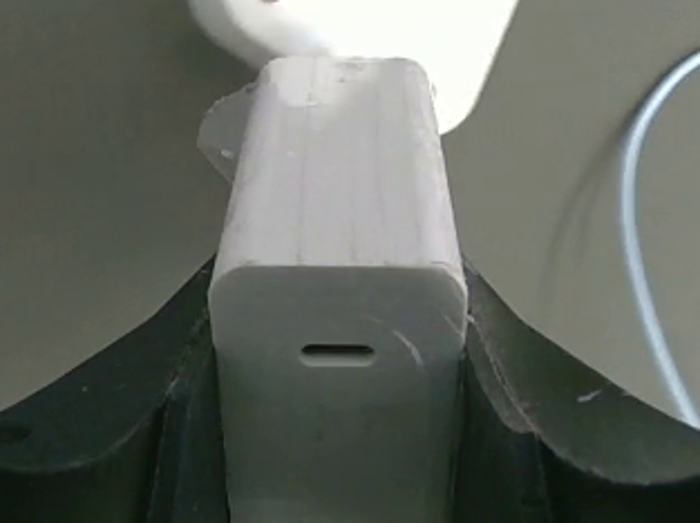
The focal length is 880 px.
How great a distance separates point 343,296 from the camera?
0.329 feet

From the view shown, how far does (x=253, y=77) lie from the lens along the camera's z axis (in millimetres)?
171

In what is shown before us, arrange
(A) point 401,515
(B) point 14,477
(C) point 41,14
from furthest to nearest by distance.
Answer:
(C) point 41,14 > (A) point 401,515 > (B) point 14,477

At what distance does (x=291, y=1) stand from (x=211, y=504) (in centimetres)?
9.0

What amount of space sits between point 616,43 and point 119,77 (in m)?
0.133

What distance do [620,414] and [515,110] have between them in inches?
5.45

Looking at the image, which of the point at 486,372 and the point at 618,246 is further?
the point at 618,246

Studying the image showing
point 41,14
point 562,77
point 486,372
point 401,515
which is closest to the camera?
point 486,372

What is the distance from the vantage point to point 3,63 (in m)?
0.146

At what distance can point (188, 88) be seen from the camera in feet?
0.541

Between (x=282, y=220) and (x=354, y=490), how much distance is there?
0.037 meters

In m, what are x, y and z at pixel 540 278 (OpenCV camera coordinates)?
(0.047, 0.004, 0.219)

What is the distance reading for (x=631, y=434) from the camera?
0.247 ft

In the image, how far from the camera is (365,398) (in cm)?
10.8

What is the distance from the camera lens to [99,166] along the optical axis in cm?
15.7

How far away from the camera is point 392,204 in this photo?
0.109 meters

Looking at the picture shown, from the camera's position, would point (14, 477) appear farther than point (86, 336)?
No

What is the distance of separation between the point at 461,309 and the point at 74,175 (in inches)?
3.33

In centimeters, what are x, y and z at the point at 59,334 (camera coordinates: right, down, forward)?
(-5.2, 1.3, 15.8)

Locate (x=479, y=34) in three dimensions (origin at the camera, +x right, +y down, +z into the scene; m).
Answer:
(0.027, -0.048, 0.179)

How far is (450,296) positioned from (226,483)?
0.040 metres

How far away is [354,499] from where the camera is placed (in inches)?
4.62
